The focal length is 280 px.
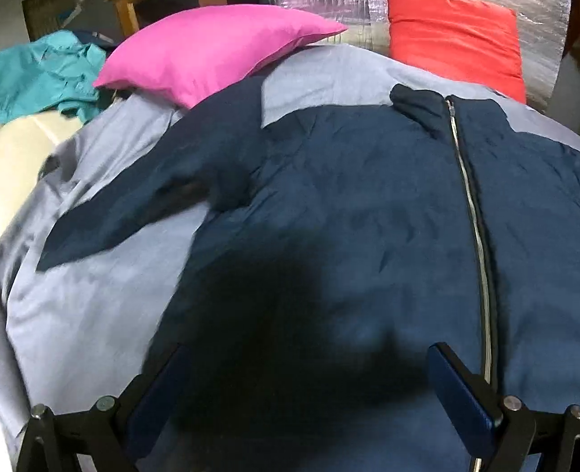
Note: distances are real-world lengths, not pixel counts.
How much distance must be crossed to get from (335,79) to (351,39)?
1.638 feet

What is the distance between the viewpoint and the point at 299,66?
17.47 inches

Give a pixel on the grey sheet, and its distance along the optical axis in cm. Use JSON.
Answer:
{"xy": [96, 298], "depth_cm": 22.2}

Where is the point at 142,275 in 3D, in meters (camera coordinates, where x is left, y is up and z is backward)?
(0.137, -0.033, -0.227)

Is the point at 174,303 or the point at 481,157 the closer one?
the point at 174,303

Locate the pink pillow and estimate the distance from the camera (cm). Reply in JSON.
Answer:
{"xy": [213, 55], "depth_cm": 34.1}

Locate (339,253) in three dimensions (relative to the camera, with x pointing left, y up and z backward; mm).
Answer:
(-36, -12, -197)

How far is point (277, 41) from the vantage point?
0.383 metres

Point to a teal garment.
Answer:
(41,77)

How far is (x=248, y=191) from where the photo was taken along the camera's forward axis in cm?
23.8

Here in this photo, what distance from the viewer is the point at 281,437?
11.6cm

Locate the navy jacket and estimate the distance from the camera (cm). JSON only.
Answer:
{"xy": [351, 208], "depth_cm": 22.7}

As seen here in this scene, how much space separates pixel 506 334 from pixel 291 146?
0.877 ft

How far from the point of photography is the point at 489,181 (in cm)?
22.5

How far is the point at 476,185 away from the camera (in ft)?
0.744

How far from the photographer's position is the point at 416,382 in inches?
4.99

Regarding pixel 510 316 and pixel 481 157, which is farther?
pixel 481 157

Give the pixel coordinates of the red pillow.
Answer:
(455, 37)

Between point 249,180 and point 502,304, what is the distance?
0.731 feet

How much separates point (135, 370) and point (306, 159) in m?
0.249

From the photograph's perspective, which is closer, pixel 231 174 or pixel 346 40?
pixel 231 174

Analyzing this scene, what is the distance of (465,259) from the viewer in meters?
0.179
